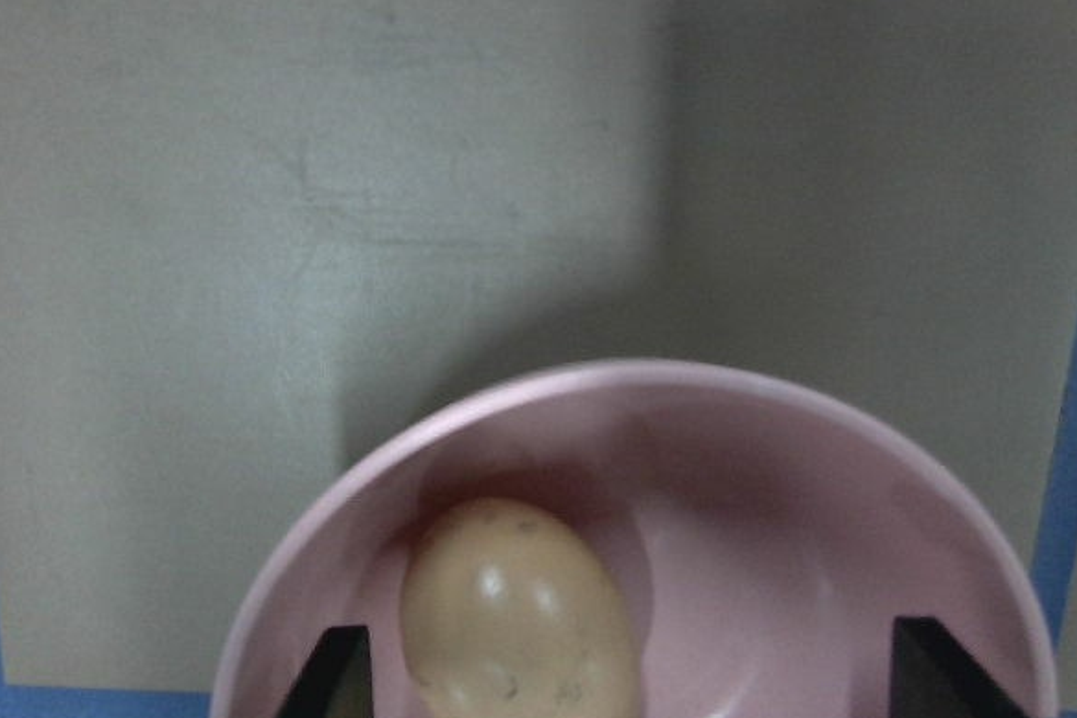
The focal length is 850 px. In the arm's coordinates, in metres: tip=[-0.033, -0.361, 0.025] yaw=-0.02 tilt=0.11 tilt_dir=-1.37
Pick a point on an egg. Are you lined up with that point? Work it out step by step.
Egg: at (518, 636)
Where the gripper would land: (623, 641)
Gap right in the picture ≈ -0.019 m
Gap up in the picture ≈ 0.007 m
Picture right, in the arm's axes = (cos(yaw), sin(yaw)) = (cos(-0.02), sin(-0.02)) = (1.000, -0.020)
Picture up, in the arm's axes = (-sin(yaw), cos(yaw)) = (0.020, 1.000)
Move = gap right × picture right + gap up × picture up = -0.019 × (1.000, -0.020) + 0.007 × (0.020, 1.000) = (-0.019, 0.007) m
Goal = tip + move = (-0.033, -0.361) + (-0.019, 0.007) = (-0.052, -0.354) m
Distance to move = √((-0.019)² + 0.007²) = 0.02025 m
Lined up (within 0.02 m)? 0.02025 ≥ 0.02, so no
